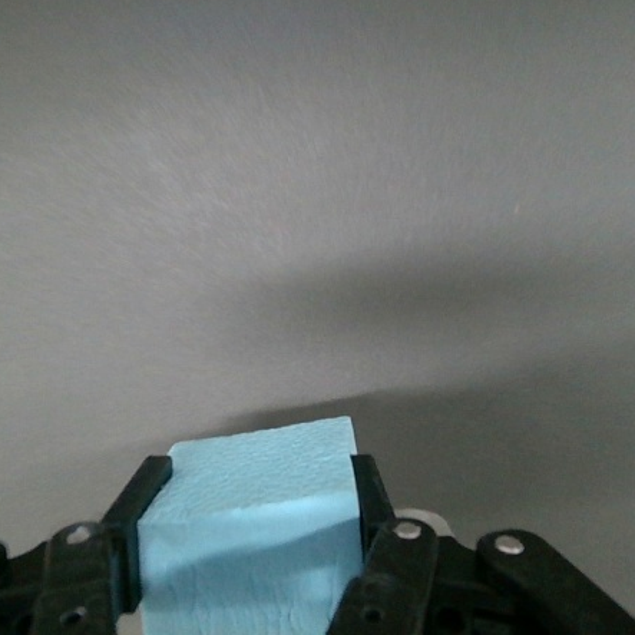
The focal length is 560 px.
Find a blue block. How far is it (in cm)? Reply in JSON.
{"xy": [251, 535], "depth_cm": 13.0}
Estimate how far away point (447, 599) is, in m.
0.103
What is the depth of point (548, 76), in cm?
20.1
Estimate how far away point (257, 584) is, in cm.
13.1
